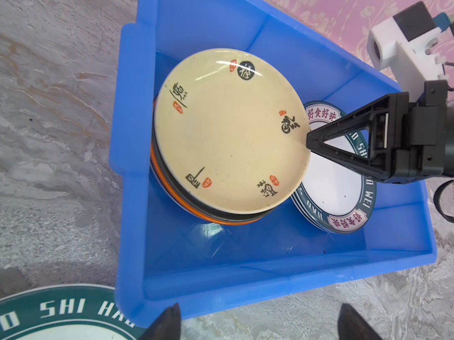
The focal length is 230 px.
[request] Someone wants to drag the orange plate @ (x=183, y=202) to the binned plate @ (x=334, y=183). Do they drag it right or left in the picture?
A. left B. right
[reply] B. right
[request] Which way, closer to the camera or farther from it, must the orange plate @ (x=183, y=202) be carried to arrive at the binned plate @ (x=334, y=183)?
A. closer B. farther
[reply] B. farther
